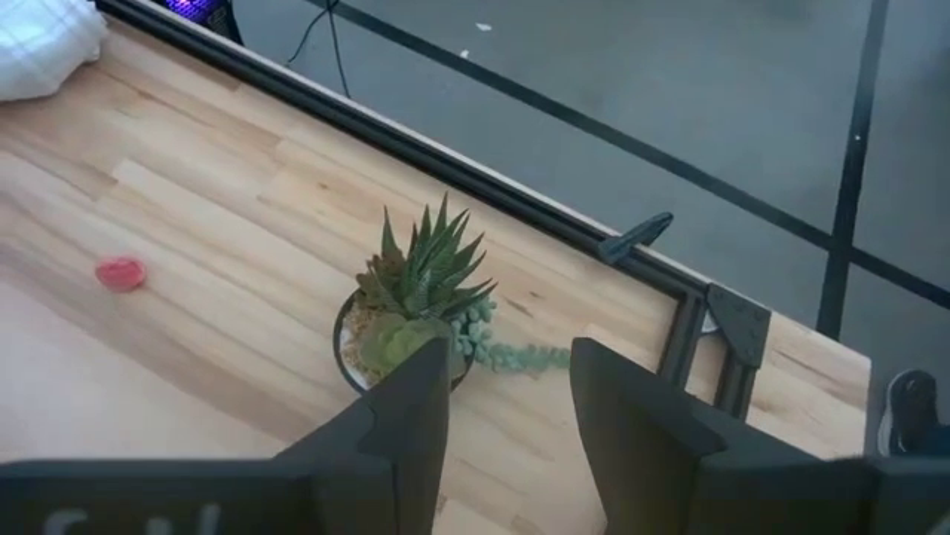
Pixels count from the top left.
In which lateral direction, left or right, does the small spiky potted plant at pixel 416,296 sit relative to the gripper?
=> I'd say left.
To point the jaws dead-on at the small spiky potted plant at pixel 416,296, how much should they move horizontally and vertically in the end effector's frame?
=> It's 4.8 centimeters left and 7.7 centimeters down.
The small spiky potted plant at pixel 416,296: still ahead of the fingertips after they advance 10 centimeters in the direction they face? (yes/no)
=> yes
